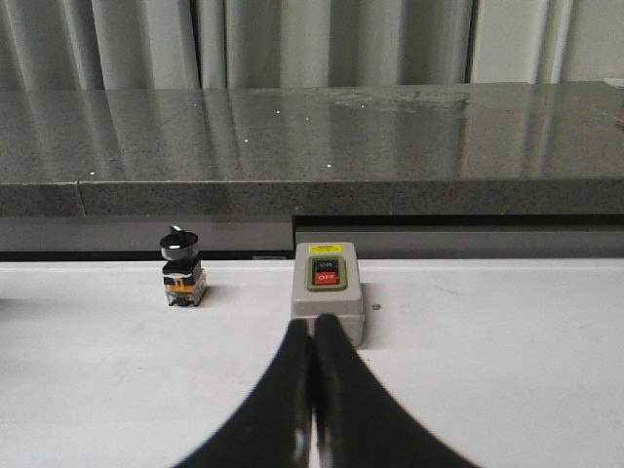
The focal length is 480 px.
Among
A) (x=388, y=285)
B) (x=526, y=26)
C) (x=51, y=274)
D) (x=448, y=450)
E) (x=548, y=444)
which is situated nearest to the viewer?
(x=448, y=450)

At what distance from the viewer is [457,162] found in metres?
0.544

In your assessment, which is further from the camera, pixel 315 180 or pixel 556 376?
pixel 315 180

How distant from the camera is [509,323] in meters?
0.426

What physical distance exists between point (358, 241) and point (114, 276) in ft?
0.875

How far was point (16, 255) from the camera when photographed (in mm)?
555

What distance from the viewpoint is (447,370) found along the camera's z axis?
1.227ft

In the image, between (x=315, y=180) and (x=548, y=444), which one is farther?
(x=315, y=180)

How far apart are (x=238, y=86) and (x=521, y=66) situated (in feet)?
2.014

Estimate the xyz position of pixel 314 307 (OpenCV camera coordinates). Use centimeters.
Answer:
(0.4, 6.8, 38.2)

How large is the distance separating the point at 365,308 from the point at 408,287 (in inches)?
2.38

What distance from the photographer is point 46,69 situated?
1116 mm

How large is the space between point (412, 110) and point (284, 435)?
2.600ft

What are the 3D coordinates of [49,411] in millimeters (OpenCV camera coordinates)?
(-185, 135, 346)

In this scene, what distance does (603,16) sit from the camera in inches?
38.57

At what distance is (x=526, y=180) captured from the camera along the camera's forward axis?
0.484m

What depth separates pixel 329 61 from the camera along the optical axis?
1.076 m

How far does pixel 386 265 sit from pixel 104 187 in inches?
12.21

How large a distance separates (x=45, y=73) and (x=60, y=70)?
3.6 cm

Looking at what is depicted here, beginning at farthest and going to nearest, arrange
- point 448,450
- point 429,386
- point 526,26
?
point 526,26
point 429,386
point 448,450

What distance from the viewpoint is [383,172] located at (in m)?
0.518

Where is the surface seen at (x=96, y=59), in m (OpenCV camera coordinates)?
(-0.480, -0.367, 1.093)

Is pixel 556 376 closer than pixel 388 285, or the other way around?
pixel 556 376
